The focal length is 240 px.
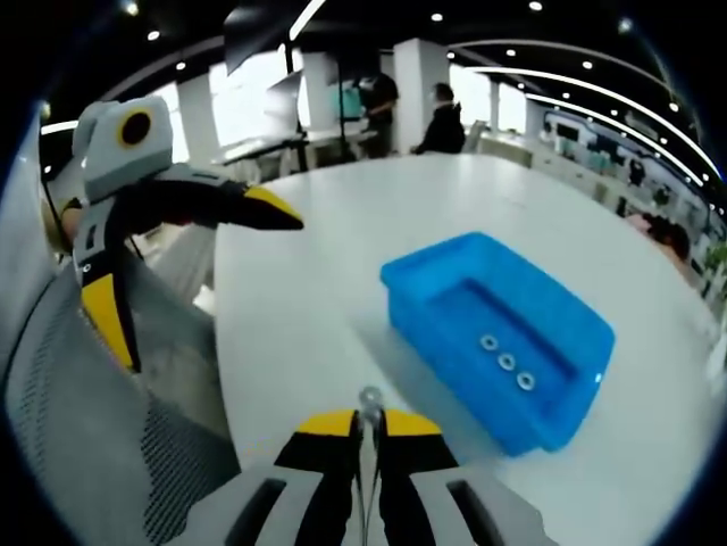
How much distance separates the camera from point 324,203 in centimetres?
43.3

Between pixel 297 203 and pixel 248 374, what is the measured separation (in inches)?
14.71

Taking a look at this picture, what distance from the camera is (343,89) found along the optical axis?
1.366 metres

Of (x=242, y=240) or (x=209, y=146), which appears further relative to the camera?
(x=209, y=146)

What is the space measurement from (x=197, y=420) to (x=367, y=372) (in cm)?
14.9

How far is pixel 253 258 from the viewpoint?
30.0 cm

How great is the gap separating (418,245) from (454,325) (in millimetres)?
137

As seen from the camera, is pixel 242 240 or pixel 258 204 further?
pixel 242 240

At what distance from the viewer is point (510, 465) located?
105mm

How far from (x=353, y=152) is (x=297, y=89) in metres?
1.697

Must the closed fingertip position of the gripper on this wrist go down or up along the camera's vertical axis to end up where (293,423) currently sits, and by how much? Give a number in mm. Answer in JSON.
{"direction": "down", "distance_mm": 29}

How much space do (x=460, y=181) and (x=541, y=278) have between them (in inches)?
18.21

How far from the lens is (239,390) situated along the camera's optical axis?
0.522 feet

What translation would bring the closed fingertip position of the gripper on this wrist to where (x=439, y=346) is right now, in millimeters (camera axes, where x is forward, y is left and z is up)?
(19, -42, 27)

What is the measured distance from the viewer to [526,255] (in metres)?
0.277

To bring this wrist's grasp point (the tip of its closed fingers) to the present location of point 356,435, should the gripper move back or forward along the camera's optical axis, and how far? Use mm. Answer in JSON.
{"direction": "back", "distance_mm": 47}

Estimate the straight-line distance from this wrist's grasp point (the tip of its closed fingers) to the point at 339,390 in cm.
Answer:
4.4

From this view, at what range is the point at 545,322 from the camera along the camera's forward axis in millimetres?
161

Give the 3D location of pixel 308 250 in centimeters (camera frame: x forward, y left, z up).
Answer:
(30.3, 7.5, 5.3)

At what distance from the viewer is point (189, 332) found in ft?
0.608

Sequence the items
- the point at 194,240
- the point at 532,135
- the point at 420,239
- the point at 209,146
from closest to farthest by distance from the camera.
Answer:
the point at 420,239 → the point at 194,240 → the point at 209,146 → the point at 532,135

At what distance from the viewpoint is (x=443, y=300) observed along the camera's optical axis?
21.9cm

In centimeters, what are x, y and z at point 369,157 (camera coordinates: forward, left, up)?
(214.2, -3.3, 133.6)

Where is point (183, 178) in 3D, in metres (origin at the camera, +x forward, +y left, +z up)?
(0.125, 0.136, 0.084)

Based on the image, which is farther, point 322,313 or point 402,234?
point 402,234

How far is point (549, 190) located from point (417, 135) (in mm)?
3437

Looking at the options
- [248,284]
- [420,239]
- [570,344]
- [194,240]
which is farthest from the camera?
[194,240]
